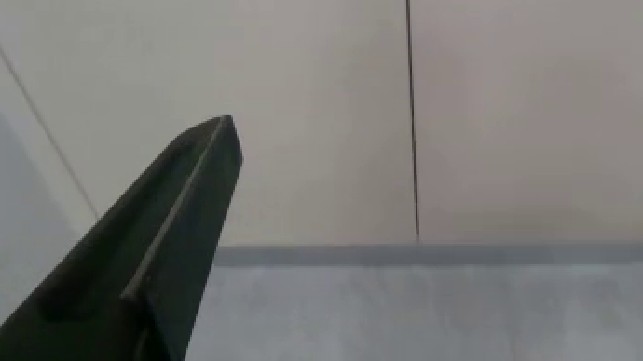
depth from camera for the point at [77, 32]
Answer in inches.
24.7 inches.

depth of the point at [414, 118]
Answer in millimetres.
659 millimetres.

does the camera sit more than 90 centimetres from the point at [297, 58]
No.

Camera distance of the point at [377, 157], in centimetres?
70.8 centimetres.

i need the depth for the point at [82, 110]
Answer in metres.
0.702 metres.

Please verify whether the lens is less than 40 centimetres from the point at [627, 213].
No.

